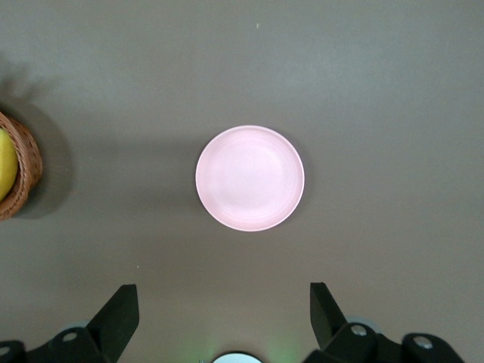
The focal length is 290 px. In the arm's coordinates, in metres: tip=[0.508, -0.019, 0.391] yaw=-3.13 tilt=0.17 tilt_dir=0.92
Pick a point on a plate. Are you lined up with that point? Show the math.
Plate: pixel (249, 175)
Spot straight below the gripper: (257, 163)
Offset right in the picture ≈ -0.014 m
Offset up in the picture ≈ -0.025 m
Picture right, in the arm's axes = (cos(yaw), sin(yaw)) = (cos(-3.13), sin(-3.13)) = (-1.000, -0.012)
Picture up, in the arm's axes = (-sin(yaw), cos(yaw)) = (0.012, -1.000)
Move = offset right * picture right + offset up * picture up = -0.014 * (-1.000, -0.012) + (-0.025) * (0.012, -1.000) = (0.014, 0.025) m
New position = tip + move = (0.508, -0.019) + (0.014, 0.025) = (0.522, 0.006) m
Length of the move = sqrt(0.014^2 + 0.025^2) = 0.029 m
Lined up (within 0.02 m)? 0.029 >= 0.02, so no
